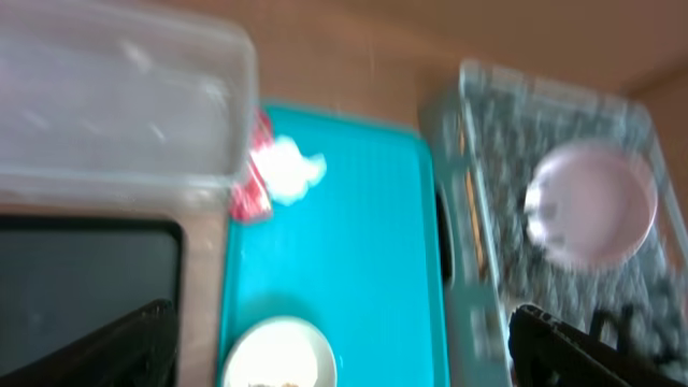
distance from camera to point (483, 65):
0.726 m
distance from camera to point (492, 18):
0.649 m
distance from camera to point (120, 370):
0.072 m
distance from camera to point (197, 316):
0.390 m
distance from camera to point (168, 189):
0.374 m
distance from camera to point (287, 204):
0.469 m
